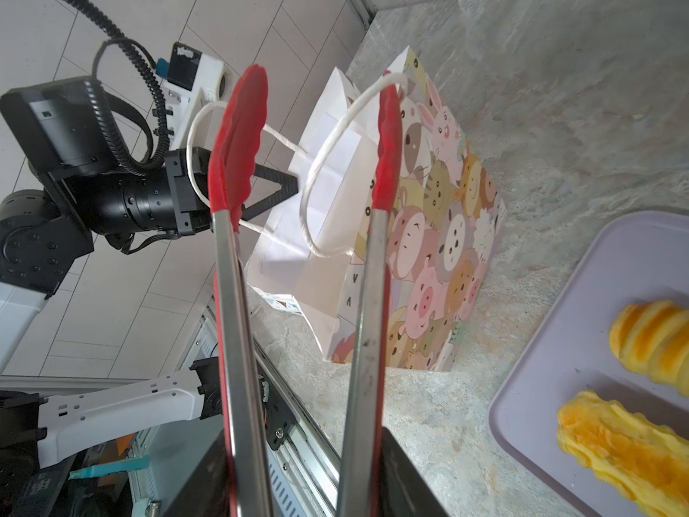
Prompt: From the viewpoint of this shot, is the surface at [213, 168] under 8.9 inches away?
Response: yes

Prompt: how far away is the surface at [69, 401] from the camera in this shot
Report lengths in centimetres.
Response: 33.1 centimetres

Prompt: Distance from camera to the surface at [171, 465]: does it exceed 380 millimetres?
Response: yes

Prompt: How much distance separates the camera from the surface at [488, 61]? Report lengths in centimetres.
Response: 49.9 centimetres

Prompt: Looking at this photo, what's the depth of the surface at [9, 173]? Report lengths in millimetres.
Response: 416 millimetres

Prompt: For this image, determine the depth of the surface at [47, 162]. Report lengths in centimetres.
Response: 20.6 centimetres

